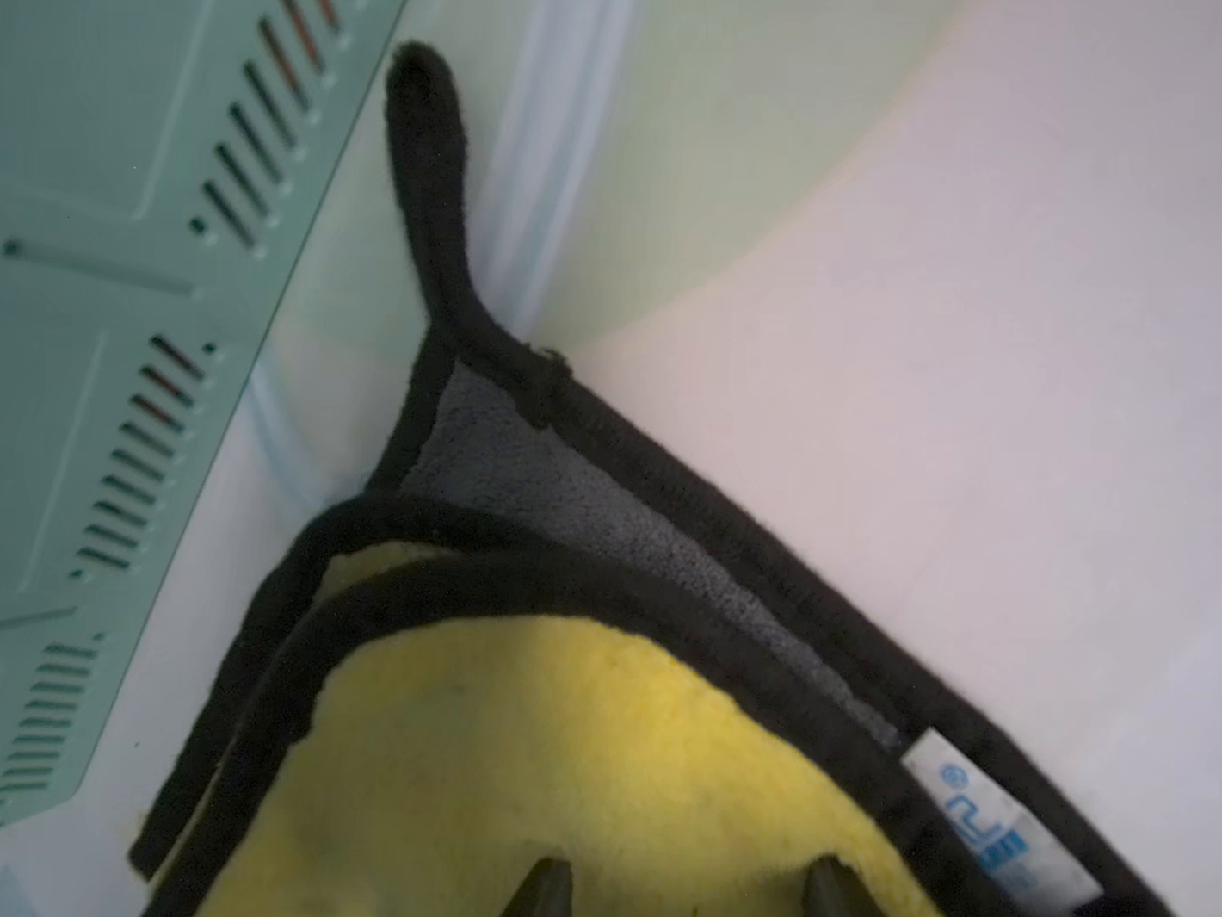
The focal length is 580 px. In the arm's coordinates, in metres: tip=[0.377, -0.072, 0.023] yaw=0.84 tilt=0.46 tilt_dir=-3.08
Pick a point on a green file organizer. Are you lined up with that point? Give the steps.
Green file organizer: pixel (14, 387)
Where the gripper would land: (691, 853)
Offset right in the image ≈ -0.102 m
Offset up in the image ≈ 0.071 m
Image right, in the arm's axes = (cos(yaw), sin(yaw)) = (cos(0.84), sin(0.84)) = (0.667, 0.745)
Image up, in the arm's axes = (-sin(yaw), cos(yaw)) = (-0.745, 0.667)
Move = offset right · image right + offset up · image up = -0.102 · (0.667, 0.745) + 0.071 · (-0.745, 0.667) = (-0.121, -0.029) m
New position = tip + move = (0.377, -0.072) + (-0.121, -0.029) = (0.256, -0.101) m
Distance to move = √((-0.121)² + (-0.029)²) = 0.124 m
Lined up (within 0.02 m)? 0.124 ≥ 0.02, so no
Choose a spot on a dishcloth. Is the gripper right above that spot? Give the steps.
Dishcloth: pixel (506, 770)
Where the gripper would land: (691, 853)
Offset right in the image ≈ -0.029 m
Offset up in the image ≈ 0.013 m
Image right, in the arm's axes = (cos(yaw), sin(yaw)) = (cos(0.84), sin(0.84)) = (0.667, 0.745)
Image up, in the arm's axes = (-sin(yaw), cos(yaw)) = (-0.745, 0.667)
Move = offset right · image right + offset up · image up = -0.029 · (0.667, 0.745) + 0.013 · (-0.745, 0.667) = (-0.029, -0.013) m
New position = tip + move = (0.377, -0.072) + (-0.029, -0.013) = (0.348, -0.085) m
Distance to move = √((-0.029)² + (-0.013)²) = 0.032 m
Lined up (within 0.02 m)? 0.032 ≥ 0.02, so no
